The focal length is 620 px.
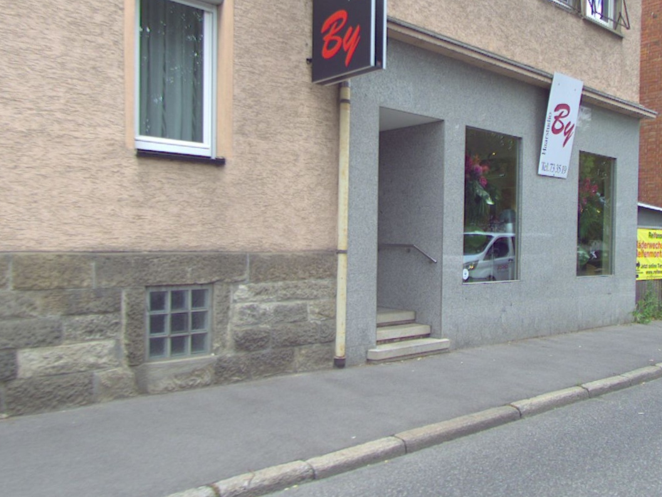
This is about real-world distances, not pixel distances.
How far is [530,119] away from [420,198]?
2.41 m

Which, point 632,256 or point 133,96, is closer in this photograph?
point 133,96

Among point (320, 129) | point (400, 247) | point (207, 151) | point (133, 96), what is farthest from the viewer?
point (400, 247)

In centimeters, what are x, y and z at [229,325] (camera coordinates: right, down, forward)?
(-99, 72, 603)

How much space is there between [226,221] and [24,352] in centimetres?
212

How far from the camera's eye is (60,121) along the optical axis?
5.01 metres

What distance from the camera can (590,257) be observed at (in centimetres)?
1104

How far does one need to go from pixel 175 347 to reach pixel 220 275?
803 mm

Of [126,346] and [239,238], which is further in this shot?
[239,238]

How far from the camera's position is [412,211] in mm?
8588

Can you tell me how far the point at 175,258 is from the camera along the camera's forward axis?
5.60 meters

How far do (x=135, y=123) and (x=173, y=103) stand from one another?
748 millimetres

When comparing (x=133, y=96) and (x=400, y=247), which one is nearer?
(x=133, y=96)

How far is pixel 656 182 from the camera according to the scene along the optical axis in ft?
49.8

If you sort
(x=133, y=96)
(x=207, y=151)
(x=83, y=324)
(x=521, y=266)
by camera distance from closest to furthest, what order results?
(x=83, y=324)
(x=133, y=96)
(x=207, y=151)
(x=521, y=266)

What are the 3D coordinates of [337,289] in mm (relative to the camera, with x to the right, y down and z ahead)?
(72, 438, 6933)

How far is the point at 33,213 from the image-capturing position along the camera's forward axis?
4894 millimetres

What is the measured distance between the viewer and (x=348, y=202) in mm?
6963

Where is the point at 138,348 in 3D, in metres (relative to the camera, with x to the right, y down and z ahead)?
(-1.69, 0.84, 5.42)

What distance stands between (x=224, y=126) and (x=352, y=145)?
164 centimetres

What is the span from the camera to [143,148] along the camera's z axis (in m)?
5.62

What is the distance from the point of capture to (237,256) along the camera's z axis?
238 inches

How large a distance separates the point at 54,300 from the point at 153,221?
1.06 metres
